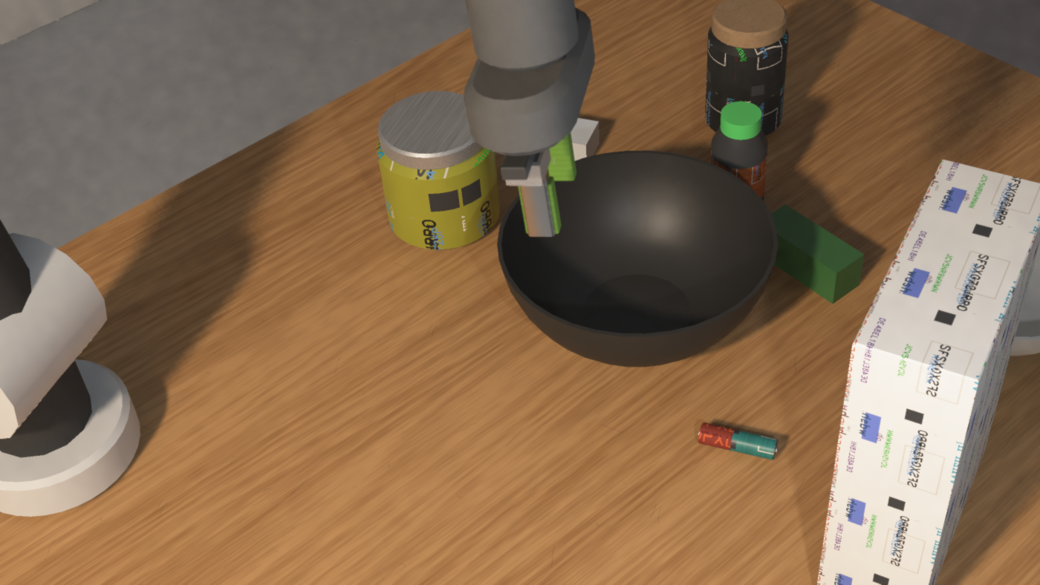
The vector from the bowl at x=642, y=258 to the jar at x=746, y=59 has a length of 18.4 centimeters.
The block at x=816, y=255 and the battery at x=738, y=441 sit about 17.1 centimeters from each other.
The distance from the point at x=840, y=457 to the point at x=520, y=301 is 27.2 centimeters.
